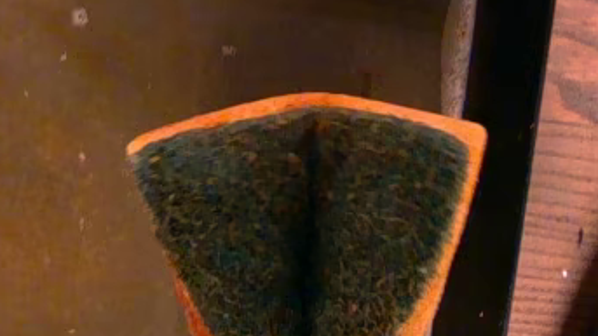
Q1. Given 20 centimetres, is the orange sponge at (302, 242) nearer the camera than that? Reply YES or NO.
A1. YES

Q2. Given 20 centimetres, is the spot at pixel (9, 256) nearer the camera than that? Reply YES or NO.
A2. YES

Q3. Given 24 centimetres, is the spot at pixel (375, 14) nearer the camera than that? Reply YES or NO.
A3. YES

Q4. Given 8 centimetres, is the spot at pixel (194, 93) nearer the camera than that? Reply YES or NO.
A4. NO

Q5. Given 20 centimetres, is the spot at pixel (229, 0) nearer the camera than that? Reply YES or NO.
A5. YES

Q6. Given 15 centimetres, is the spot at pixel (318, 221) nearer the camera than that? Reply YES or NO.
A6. YES

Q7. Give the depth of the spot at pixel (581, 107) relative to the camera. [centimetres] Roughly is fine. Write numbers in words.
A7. Eighteen centimetres

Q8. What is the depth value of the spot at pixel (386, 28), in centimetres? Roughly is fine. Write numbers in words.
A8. Seventeen centimetres

